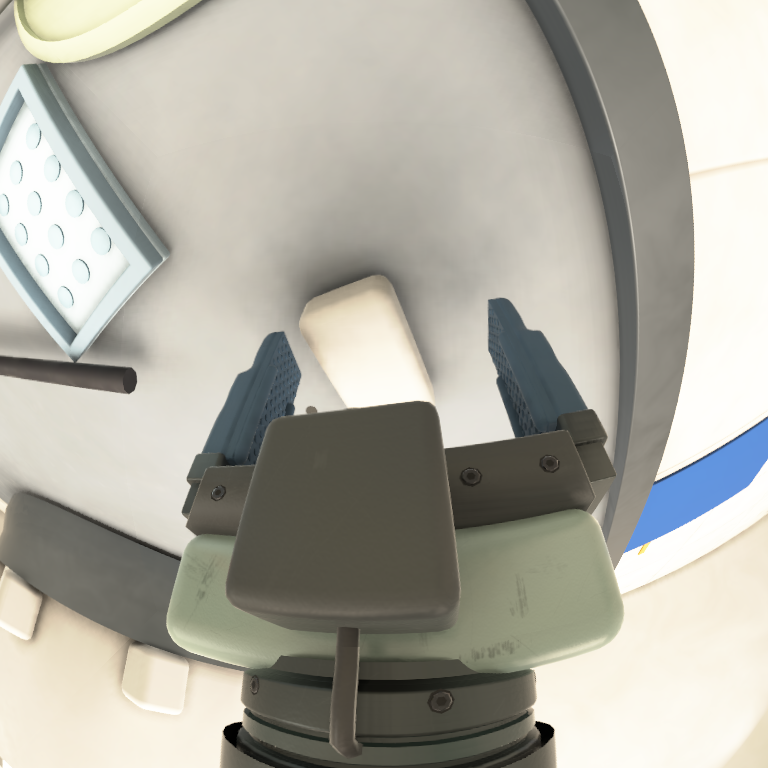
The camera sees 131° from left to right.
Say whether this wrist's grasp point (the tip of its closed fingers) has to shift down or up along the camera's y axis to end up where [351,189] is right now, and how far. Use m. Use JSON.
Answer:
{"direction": "up", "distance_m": 0.071}

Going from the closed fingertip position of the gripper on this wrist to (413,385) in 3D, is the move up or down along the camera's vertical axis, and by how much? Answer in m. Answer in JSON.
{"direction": "down", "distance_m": 0.022}

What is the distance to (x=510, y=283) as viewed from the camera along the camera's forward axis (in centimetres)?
17.1

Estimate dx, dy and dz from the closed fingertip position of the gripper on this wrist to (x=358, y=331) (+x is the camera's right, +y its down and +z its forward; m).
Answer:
(-0.014, -0.004, 0.002)

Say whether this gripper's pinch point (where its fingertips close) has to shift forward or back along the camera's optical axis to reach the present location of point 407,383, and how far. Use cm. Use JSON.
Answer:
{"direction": "forward", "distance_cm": 2.3}

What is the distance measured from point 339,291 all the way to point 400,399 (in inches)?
2.68

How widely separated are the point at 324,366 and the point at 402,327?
46 millimetres

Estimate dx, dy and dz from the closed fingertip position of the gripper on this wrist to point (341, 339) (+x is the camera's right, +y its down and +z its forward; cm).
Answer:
(-2.3, 0.0, 0.5)

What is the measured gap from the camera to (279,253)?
0.529ft

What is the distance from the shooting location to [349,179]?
137 millimetres

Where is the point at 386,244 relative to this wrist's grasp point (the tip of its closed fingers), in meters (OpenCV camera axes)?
(-0.001, -0.049, 0.002)

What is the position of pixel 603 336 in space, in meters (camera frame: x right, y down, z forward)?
(0.148, -0.032, 0.191)

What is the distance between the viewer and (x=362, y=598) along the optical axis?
33mm

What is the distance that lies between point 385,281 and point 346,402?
2.85 inches

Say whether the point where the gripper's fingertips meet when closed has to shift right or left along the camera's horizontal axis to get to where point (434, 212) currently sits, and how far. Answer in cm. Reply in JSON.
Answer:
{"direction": "right", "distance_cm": 2.3}

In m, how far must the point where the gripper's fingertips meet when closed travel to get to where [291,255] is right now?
0.07

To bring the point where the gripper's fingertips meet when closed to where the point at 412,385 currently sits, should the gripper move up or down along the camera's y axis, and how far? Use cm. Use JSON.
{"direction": "down", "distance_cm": 2.2}

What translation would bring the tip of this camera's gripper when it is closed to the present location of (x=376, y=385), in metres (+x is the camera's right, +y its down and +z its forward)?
(-0.006, 0.022, 0.024)

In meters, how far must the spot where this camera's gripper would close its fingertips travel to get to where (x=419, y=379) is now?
0.04

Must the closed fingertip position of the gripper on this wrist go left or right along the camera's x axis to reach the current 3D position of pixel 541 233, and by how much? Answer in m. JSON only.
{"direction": "right", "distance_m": 0.081}
